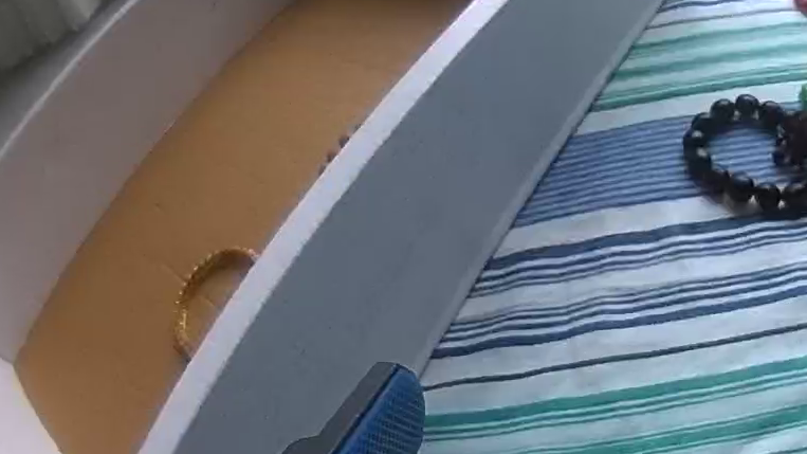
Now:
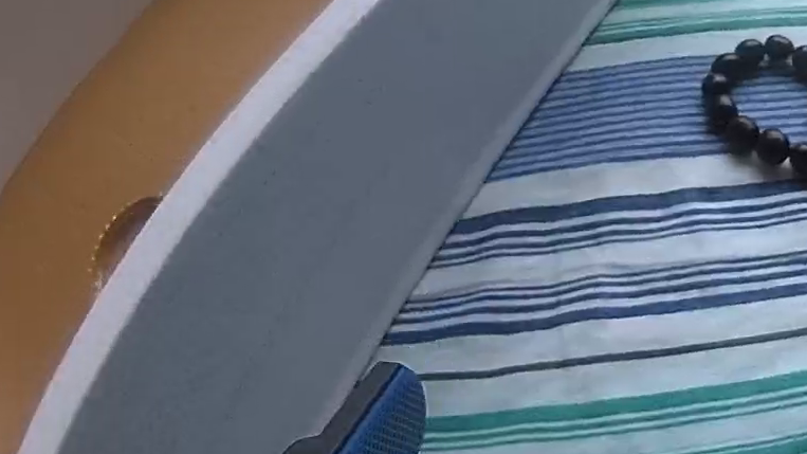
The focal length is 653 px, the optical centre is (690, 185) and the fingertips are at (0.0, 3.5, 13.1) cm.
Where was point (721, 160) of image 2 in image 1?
[700, 201]
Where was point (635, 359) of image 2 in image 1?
[632, 359]
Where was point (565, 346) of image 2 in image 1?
[577, 352]
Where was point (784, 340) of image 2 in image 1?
[751, 340]
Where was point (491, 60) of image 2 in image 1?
[510, 131]
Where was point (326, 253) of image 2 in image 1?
[388, 283]
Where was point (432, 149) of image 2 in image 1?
[467, 203]
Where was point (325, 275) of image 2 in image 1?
[387, 300]
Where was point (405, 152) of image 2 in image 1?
[446, 206]
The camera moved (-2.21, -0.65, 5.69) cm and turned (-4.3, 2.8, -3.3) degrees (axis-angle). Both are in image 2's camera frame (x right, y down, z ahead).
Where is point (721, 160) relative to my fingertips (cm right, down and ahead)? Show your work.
In image 1: (700, 201)
Lens distortion: small
With the camera's turn undone = (700, 201) rotated by (4.3, -2.8, 3.3) degrees = (669, 152)
Shift in x = 669 − 721 = -52 px
Pixels from centre = 669 − 690 = -21 px
Depth = (focal length × move right − pixels from centre × move ahead) ÷ shift = (653 × (-2.21) − (-21) × 5.69) ÷ (-52) = (-1443.13 − (-119.49)) ÷ (-52) = -1323.64 ÷ (-52) = 25.5 cm
Right of the camera = (x − centre x) × depth ÷ focal length = (721 − 690) × 25.5 ÷ 653 = 1.2 cm
Down from the camera = (y − centre y) × depth ÷ focal length = (160 − 185) × 25.5 ÷ 653 = -1.0 cm
Offset = (right, down, depth) − fingertips = (1.2, -1.0, 25.5) − (0.0, 3.5, 13.1) = (1.2, -4.5, 12.4) cm
Would closing now pinch that exact spot? no
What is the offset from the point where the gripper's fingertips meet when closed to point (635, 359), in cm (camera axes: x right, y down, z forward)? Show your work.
In image 1: (632, 359)
Lens distortion: small
With the camera's turn undone = (632, 359) rotated by (4.3, -2.8, 3.3) degrees = (592, 304)
Shift in y = 304 − 359 = -55 px
Pixels from centre = 304 − 185 = 119 px
Depth = (focal length × move down − pixels from centre × move ahead) ÷ shift = (653 × (-0.65) − 119 × 5.69) ÷ (-55) = (-424.45 − 677.11) ÷ (-55) = -1101.56 ÷ (-55) = 20.0 cm
Right of the camera ≈ -1.7 cm
Down from the camera ≈ 5.5 cm
Offset = (right, down, depth) − fingertips = (-1.7, 5.5, 20.0) − (0.0, 3.5, 13.1) = (-1.7, 2.0, 6.9) cm
Would closing now pinch that exact spot? no
